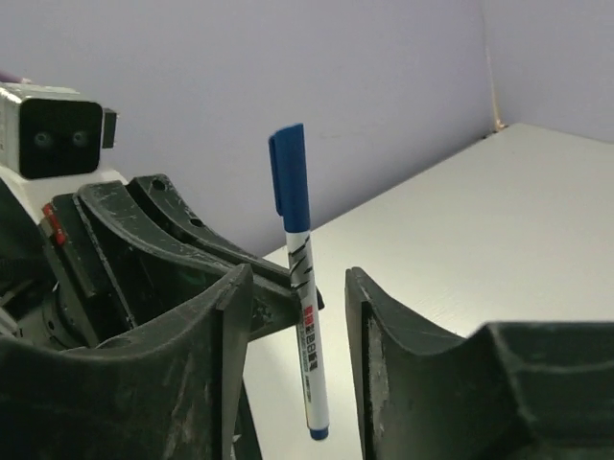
Question: I'm trying to tell which is farther from the camera, the spot at <210, 275> or the spot at <471, 32>.
a: the spot at <210, 275>
b: the spot at <471, 32>
Answer: b

Question: Range to the spot at <140, 220>?
a: 3.4 inches
b: 4.9 inches
c: 7.1 inches
d: 2.4 inches
Answer: c

Question: Assess if the spot at <25, 66> is at a larger distance from the camera than the spot at <397, 184>.
a: No
b: Yes
Answer: a

Question: Of the spot at <143, 318> and the spot at <331, 244>, which lies nearer to the camera?
a: the spot at <331, 244>
b: the spot at <143, 318>
Answer: b

Question: what is distance between the spot at <397, 184> and the spot at <210, 275>
a: 28.0 inches
b: 16.9 inches
Answer: a

Question: Judging from the image, how far is the spot at <471, 32> from the spot at <331, 244>?
a: 12.5 inches
b: 50.4 inches
c: 19.9 inches
d: 31.6 inches
Answer: c

